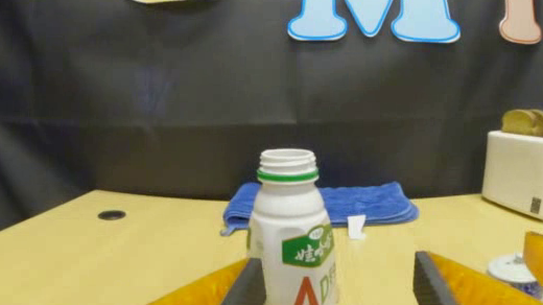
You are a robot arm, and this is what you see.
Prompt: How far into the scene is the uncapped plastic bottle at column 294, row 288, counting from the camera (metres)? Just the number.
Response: 0.211

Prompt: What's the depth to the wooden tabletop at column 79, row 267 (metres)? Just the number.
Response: 0.393

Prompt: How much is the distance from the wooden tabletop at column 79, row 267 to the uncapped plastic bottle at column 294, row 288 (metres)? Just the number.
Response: 0.353

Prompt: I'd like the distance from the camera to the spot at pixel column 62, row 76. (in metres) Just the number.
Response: 0.739

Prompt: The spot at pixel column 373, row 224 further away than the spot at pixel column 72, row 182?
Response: no

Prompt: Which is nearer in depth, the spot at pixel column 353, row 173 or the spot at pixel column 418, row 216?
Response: spot at pixel column 418, row 216

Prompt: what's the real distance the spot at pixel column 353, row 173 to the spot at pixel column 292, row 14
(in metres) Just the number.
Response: 0.404

